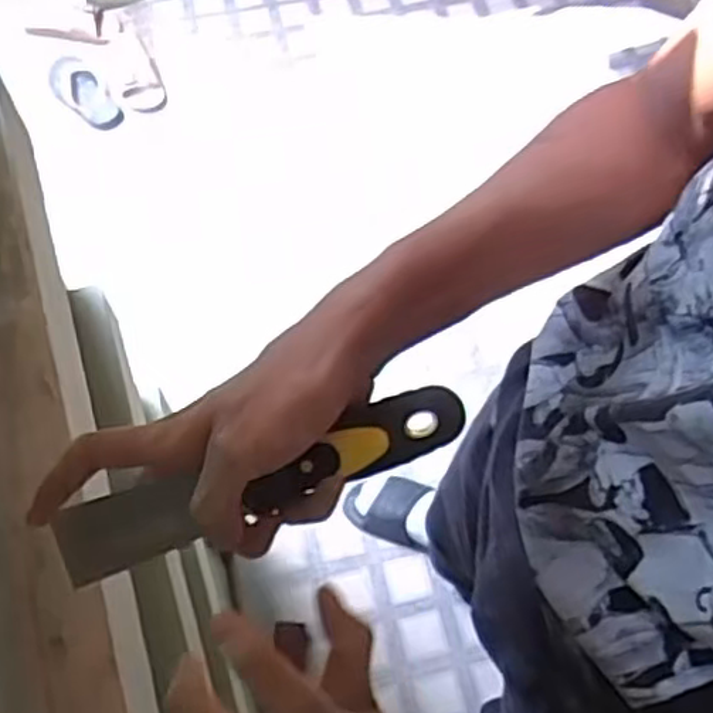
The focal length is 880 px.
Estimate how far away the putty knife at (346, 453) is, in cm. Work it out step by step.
Edges: (60, 551), (465, 410)
Real size across the view ≈ 19.7 cm
Apparent size = sqrt((465 - 60)^2 + (551 - 410)^2) = 429 px
Distance = focal length * real size / apparent size = 880 * 19.7 / 429 = 40.4 cm
